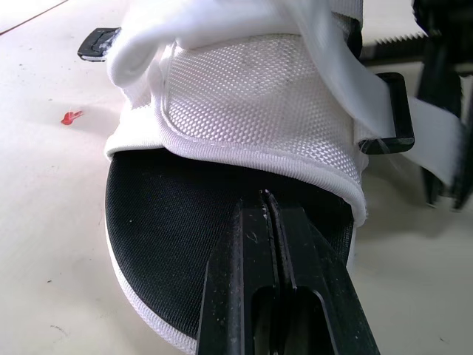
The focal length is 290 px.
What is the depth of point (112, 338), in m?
0.088
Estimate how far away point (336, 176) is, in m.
0.091
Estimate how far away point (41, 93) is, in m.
0.184
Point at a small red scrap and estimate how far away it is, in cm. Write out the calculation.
Pixel: (72, 115)
Endpoints: (62, 123), (77, 110)
Apparent size = sqrt((77 - 62)**2 + (123 - 110)**2) = 20 px
Real size ~ 1.2 cm
Distance from the camera = focal length * real size / apparent size = 290 * 1.2 / 20 = 17.4 cm
